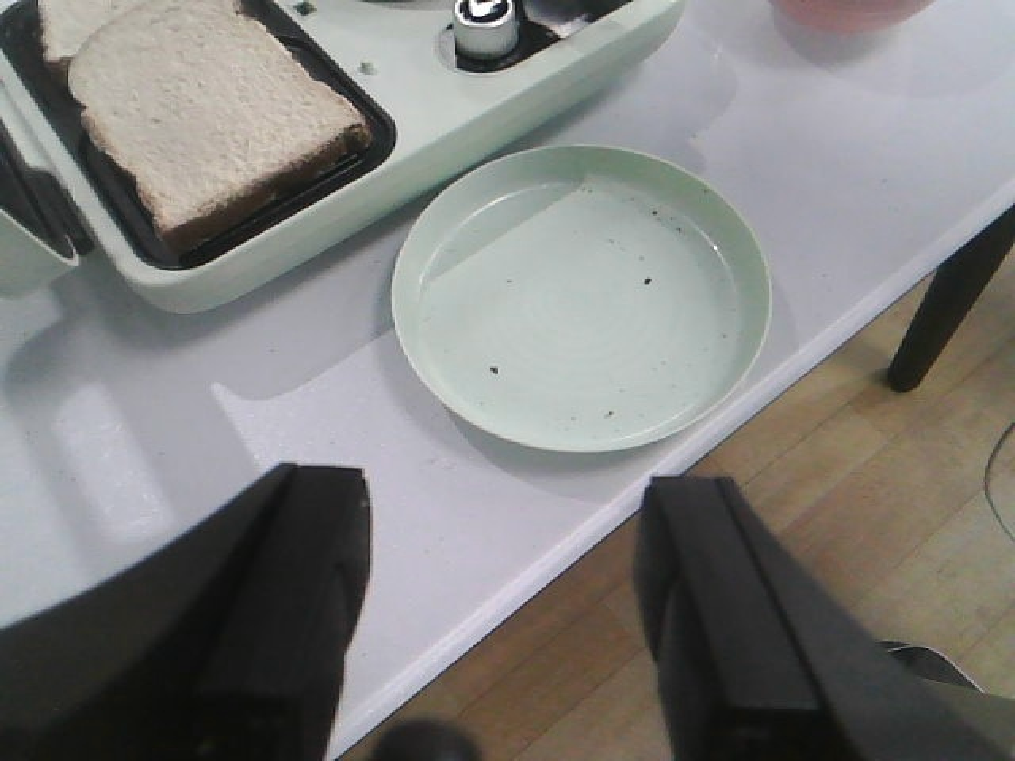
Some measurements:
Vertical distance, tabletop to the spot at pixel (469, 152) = 37 millimetres
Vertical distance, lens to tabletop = 332 millimetres
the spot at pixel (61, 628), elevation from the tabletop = 260 millimetres
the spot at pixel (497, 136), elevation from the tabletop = 37 millimetres
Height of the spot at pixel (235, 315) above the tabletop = 0 millimetres
